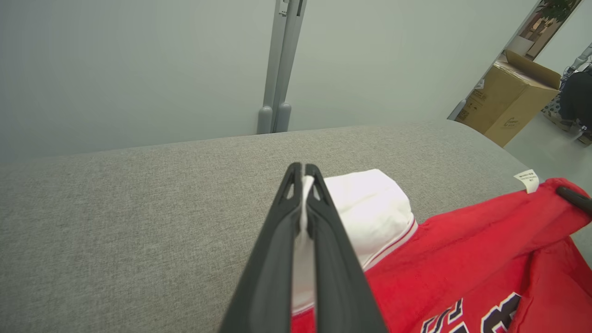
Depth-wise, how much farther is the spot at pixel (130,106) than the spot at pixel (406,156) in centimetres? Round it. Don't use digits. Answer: Ten centimetres.
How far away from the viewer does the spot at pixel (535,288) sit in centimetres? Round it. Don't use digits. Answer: Twenty-one centimetres.
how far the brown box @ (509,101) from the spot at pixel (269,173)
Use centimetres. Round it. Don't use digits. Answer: One hundred ten centimetres.
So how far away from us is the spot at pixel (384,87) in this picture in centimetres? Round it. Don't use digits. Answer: Seventy-two centimetres.
